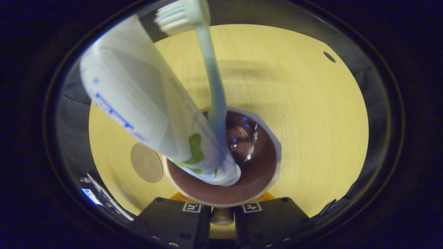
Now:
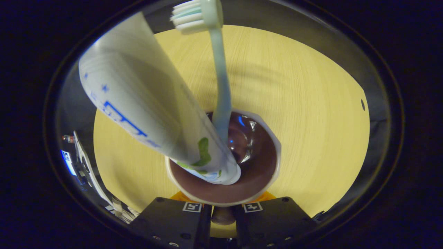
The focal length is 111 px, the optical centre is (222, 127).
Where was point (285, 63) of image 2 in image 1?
[179, 61]
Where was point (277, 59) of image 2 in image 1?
[172, 63]
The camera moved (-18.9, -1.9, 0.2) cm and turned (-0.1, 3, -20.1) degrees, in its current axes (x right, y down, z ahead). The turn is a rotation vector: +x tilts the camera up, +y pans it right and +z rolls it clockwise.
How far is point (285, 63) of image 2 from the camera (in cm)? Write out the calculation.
In image 1: (179, 61)
Lens distortion: too large to triangulate
Estimated depth: about 18.9 cm
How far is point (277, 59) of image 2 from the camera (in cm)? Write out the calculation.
In image 1: (172, 63)
Lens distortion: too large to triangulate
Estimated depth: about 18.9 cm
